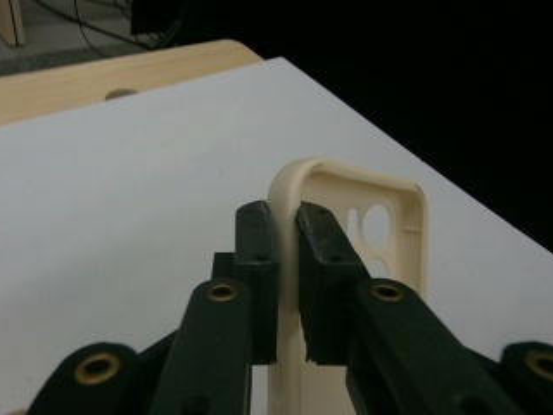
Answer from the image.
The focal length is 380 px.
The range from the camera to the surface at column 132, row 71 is 440 millimeters.
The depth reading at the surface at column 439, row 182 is 454 millimeters.
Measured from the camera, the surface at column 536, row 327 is 356 millimeters away.
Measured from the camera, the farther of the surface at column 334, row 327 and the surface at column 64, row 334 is the surface at column 64, row 334.
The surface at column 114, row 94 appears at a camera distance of 403 millimeters.
